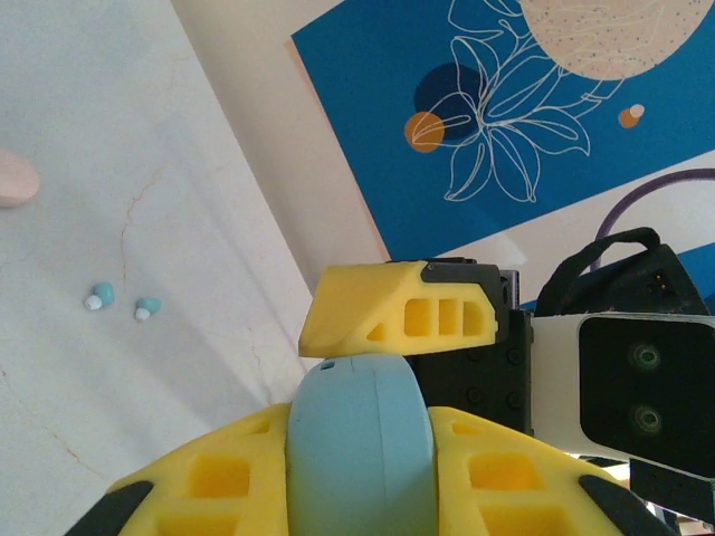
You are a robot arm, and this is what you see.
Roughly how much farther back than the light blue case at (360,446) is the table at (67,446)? 9.6 inches
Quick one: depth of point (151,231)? 18.2 inches
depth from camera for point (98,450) 13.3 inches
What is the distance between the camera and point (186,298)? 18.7 inches
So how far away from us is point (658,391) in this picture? 5.0 inches
